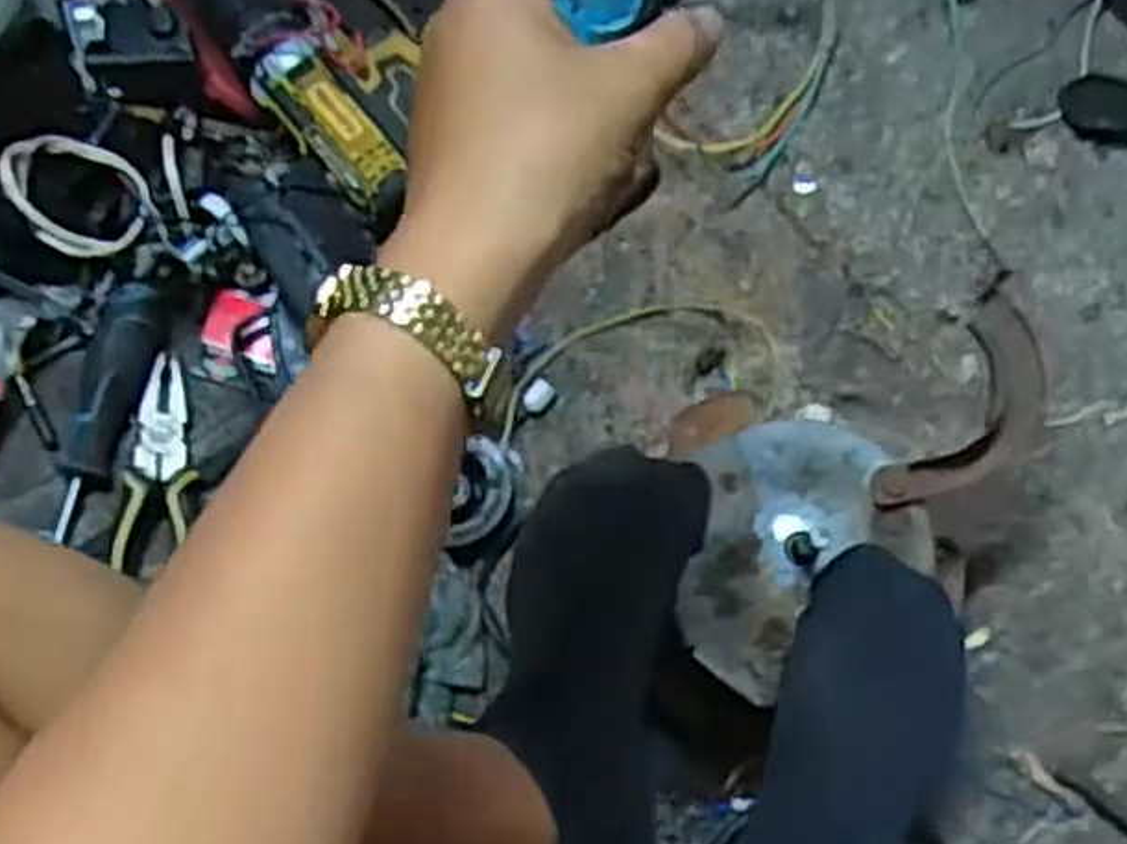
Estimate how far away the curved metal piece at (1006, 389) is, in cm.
63.0
